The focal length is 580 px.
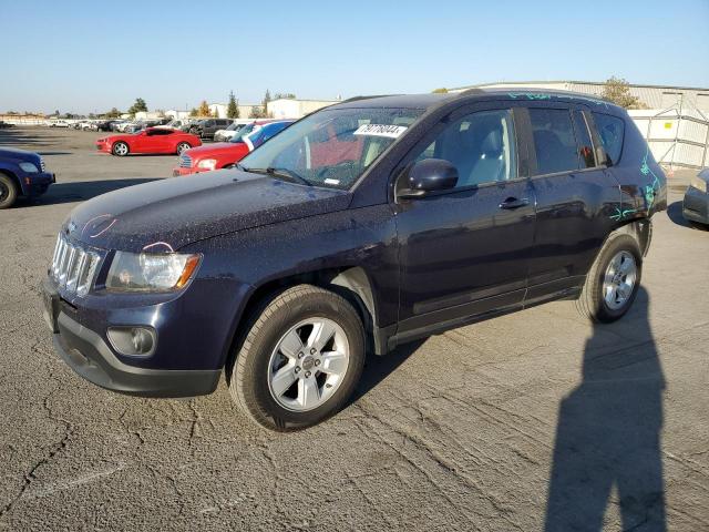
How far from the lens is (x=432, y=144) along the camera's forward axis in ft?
11.9

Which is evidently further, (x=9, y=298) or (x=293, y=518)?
(x=9, y=298)

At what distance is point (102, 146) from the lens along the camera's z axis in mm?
25312

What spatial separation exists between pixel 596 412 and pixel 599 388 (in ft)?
1.16

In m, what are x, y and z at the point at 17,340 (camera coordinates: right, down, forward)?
(-2.53, 0.56, 4.31)

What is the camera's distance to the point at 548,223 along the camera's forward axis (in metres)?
4.07

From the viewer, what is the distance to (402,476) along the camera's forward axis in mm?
2799

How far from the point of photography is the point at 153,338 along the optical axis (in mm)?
2725

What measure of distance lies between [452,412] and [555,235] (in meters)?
1.58

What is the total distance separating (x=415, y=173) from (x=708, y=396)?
92.9 inches

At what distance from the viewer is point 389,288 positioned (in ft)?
11.0

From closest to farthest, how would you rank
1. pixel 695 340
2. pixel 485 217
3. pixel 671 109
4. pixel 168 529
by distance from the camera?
pixel 168 529
pixel 485 217
pixel 695 340
pixel 671 109

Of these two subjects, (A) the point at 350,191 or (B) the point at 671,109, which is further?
(B) the point at 671,109

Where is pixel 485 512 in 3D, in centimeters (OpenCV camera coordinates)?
(58, 109, 254)

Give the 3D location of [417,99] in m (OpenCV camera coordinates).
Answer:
(0.44, -1.18, 4.07)

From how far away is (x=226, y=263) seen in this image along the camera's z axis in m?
2.80

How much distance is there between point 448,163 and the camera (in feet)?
11.0

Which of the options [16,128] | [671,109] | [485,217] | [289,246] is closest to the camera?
[289,246]

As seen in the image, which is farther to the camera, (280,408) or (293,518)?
(280,408)

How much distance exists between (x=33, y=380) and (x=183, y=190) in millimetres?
1567

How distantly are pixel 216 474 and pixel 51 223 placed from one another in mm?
7695

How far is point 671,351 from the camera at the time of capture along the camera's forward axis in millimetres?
4344

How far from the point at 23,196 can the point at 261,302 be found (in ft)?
31.5
